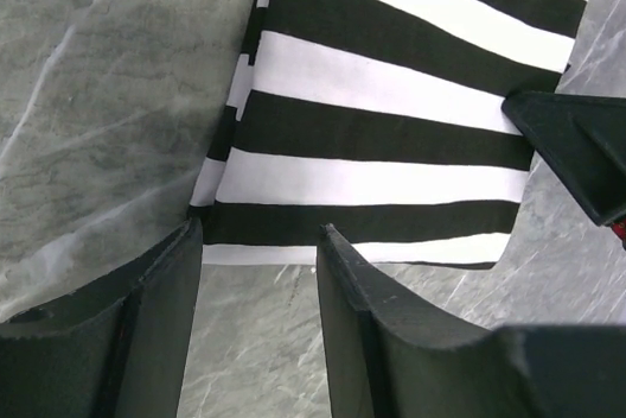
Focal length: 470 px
(1) Q: how far are the fingertips from the striped fabric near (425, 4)?
A. 5.3 centimetres B. 2.5 centimetres C. 11.4 centimetres D. 24.5 centimetres
Solution: C
